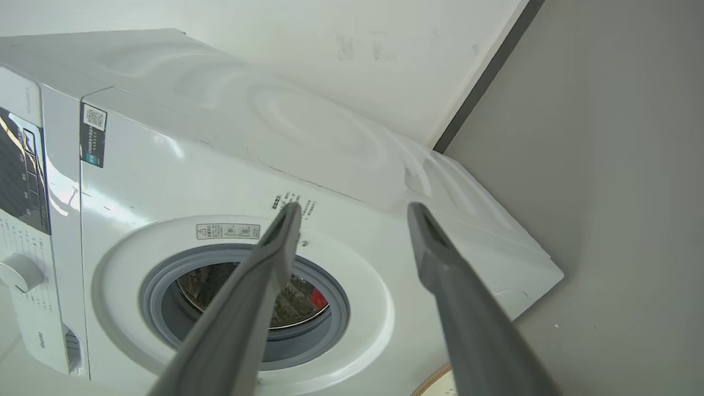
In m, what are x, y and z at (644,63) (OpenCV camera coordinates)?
(0.532, -0.237, 0.460)

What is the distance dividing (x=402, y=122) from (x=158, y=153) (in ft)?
2.518

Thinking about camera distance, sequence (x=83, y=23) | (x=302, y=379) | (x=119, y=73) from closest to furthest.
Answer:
(x=119, y=73)
(x=302, y=379)
(x=83, y=23)

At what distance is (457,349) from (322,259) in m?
0.350

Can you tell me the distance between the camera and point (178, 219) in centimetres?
32.6

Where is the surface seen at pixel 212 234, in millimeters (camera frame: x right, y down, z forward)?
(-186, 54, 363)

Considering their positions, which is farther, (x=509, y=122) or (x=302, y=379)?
(x=509, y=122)

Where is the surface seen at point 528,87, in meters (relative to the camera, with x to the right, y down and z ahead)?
(0.471, -0.283, 0.708)

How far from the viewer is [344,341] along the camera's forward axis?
526mm

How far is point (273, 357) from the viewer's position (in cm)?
55.2

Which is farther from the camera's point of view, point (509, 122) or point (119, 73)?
point (509, 122)

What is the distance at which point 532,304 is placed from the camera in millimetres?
492

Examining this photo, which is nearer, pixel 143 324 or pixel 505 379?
pixel 505 379

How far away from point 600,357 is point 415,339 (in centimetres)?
28.0

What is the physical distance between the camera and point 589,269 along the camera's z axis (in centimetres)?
44.2

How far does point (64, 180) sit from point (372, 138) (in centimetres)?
51.2

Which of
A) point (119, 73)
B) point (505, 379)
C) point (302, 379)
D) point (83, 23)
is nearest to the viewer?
point (505, 379)

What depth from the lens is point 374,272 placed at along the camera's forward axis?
39.9 cm

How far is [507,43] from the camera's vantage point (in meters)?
0.796

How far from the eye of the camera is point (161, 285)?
1.314 ft

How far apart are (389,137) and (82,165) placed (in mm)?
605

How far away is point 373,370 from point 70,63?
0.678 meters

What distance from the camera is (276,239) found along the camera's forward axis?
0.090 meters
